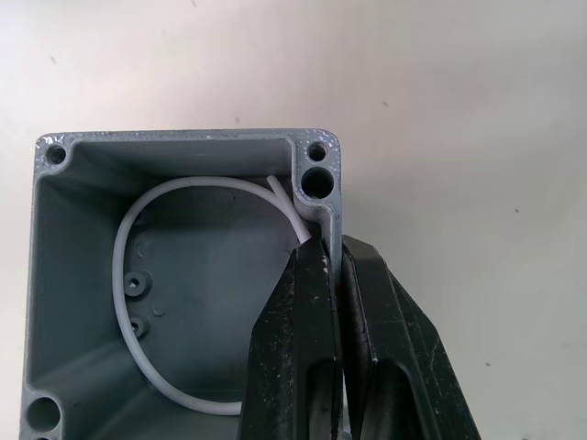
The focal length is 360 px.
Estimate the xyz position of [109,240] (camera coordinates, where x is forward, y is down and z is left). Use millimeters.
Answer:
(110, 7, 56)

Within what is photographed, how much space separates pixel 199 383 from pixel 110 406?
26 millimetres

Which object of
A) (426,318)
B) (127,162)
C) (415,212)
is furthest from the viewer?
(415,212)

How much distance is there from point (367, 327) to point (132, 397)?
0.078m

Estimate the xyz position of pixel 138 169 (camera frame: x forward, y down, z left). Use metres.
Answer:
(0.102, -0.014, 0.043)

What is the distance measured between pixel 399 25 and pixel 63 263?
132mm

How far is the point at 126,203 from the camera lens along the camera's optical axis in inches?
4.45

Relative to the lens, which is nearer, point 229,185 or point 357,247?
point 357,247

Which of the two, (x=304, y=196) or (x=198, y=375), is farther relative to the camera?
(x=198, y=375)

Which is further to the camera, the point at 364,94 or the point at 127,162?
the point at 364,94

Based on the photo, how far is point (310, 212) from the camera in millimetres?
87

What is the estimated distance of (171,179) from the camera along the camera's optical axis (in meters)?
0.113

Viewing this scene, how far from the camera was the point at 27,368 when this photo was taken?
7.8 cm

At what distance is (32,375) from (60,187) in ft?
0.141

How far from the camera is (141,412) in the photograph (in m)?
0.100

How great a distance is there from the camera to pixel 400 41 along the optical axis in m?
0.129

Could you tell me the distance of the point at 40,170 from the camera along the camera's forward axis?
82 mm

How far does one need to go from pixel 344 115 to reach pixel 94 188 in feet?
0.273

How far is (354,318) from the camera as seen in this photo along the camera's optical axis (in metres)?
0.066

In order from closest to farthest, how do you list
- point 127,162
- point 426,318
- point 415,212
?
point 426,318, point 127,162, point 415,212

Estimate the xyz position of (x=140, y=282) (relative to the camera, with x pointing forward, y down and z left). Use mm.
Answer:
(110, 20, 46)

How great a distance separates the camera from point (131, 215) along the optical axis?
0.360 feet

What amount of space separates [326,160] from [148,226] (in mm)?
65
